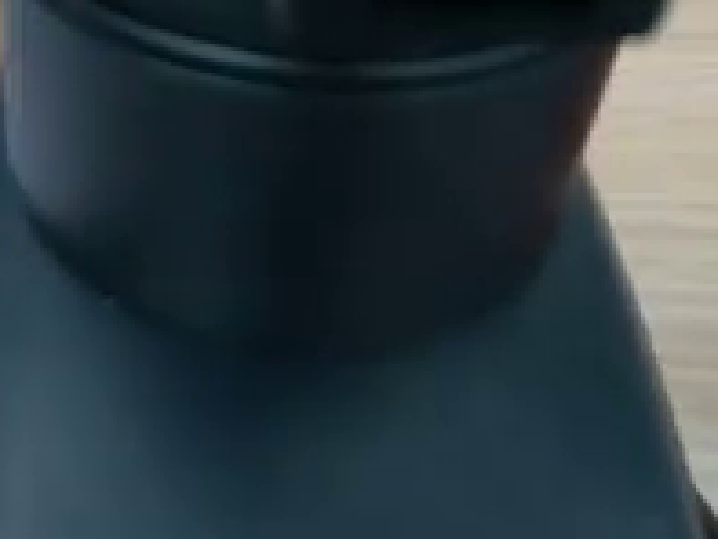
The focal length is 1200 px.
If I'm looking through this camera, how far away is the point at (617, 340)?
2.9 in.
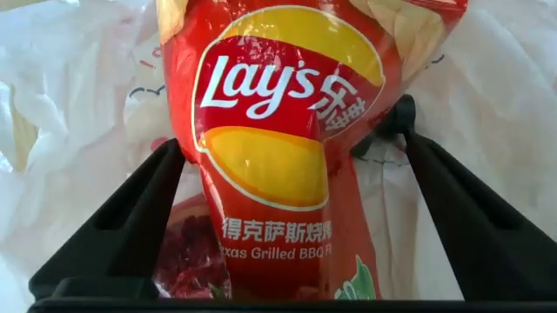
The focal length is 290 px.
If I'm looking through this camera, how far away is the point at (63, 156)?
8.8 in.
